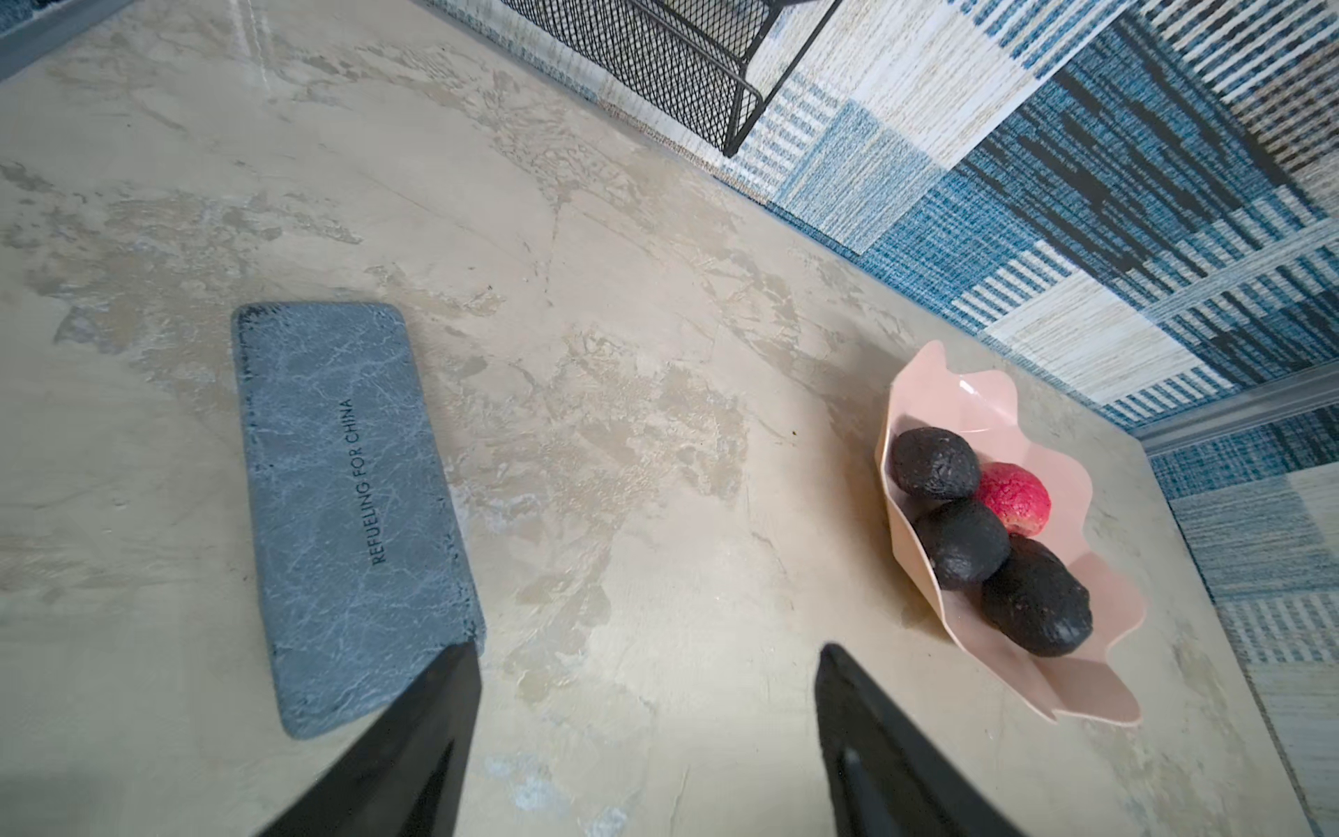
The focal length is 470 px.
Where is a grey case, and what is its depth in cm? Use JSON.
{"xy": [369, 600], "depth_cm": 17.3}
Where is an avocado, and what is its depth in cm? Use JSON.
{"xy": [1034, 600], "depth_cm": 30.5}
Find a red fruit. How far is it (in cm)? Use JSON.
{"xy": [1011, 492], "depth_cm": 35.1}
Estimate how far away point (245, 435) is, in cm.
17.7
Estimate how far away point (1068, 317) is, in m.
0.572
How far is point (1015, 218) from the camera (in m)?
0.487
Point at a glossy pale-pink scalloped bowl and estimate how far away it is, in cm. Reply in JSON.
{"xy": [1071, 684], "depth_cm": 30.5}
